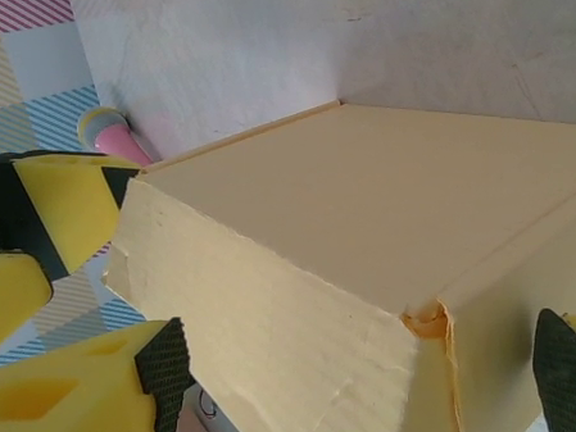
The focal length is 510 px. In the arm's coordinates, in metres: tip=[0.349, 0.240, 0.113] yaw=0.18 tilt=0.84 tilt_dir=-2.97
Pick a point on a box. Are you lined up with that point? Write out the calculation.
Box: pixel (397, 231)
Where the gripper would land if lowered straight down: (360, 344)
Gap right in the image ~ -0.013 m (measured parallel to the ground, though from here the point appears right of the landing spot)
Gap up in the image ~ 0.008 m
Image right, in the arm's axes = (cos(yaw), sin(yaw)) = (cos(0.18), sin(0.18)) = (0.984, 0.179)
Image up, in the arm's axes = (-sin(yaw), cos(yaw)) = (-0.179, 0.984)
Move = gap right * image right + gap up * image up = -0.013 * (0.984, 0.179) + 0.008 * (-0.179, 0.984) = (-0.014, 0.006) m
New position = tip + move = (0.349, 0.240) + (-0.014, 0.006) = (0.335, 0.246) m
Distance to move = sqrt((-0.014)**2 + 0.006**2) = 0.015 m
Lined up (within 0.02 m)? 0.015 < 0.02, so yes
